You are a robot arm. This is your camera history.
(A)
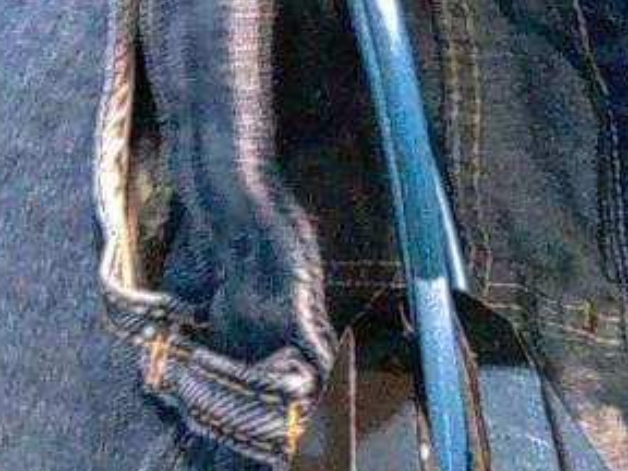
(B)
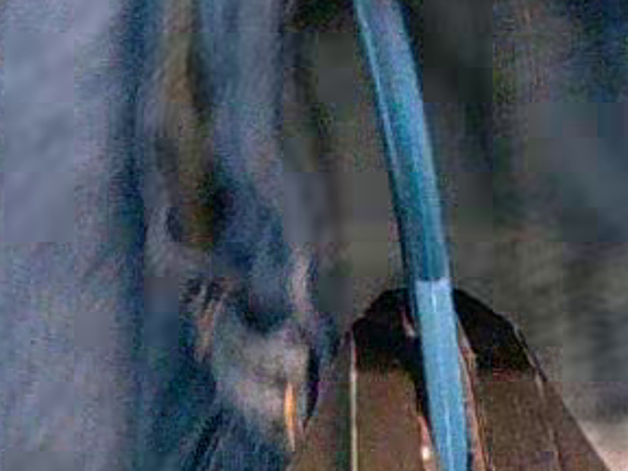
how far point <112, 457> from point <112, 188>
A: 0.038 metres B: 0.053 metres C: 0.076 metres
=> A: 0.038 metres
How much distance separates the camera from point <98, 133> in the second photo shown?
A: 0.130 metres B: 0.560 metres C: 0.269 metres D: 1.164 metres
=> A: 0.130 metres
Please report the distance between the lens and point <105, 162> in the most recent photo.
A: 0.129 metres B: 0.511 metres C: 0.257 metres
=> A: 0.129 metres
